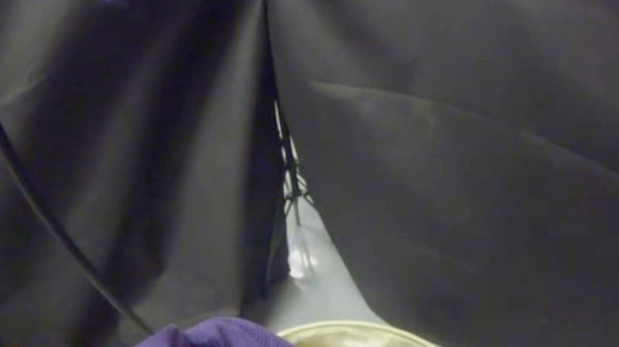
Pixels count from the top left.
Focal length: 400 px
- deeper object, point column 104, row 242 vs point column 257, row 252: point column 257, row 252
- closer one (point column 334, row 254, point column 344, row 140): point column 344, row 140
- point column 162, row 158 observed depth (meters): 0.707
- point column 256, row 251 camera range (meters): 0.856
